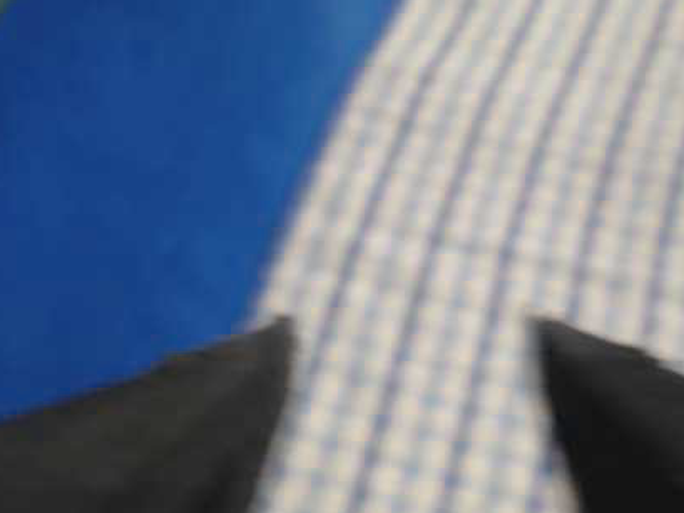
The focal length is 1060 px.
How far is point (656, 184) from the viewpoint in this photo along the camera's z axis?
1.187 ft

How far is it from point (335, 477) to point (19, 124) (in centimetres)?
17.9

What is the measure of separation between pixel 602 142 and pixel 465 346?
9.6 cm

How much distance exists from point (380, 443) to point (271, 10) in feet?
0.617

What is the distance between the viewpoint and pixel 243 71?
1.322 ft

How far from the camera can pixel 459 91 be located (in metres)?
0.391

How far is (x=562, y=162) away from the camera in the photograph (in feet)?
1.212

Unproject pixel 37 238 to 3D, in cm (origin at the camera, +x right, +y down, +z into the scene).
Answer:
(-10.2, -0.6, 36.2)

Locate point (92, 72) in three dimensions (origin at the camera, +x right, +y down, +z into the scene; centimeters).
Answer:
(-9.3, -6.9, 40.6)

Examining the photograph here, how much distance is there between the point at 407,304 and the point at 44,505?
0.264 metres

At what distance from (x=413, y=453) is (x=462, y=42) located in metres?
0.168

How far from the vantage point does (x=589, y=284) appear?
1.119 ft

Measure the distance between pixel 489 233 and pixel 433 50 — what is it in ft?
0.281

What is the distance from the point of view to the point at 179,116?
0.392 meters

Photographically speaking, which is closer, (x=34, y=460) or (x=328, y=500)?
(x=34, y=460)

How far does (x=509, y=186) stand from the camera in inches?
14.37

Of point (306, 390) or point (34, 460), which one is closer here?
point (34, 460)

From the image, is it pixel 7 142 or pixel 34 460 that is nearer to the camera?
pixel 34 460

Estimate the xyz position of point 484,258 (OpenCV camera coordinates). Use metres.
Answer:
(0.047, 0.001, 0.350)

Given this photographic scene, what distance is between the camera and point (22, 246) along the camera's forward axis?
1.182ft

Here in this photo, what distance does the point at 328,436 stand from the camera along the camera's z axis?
0.319 meters
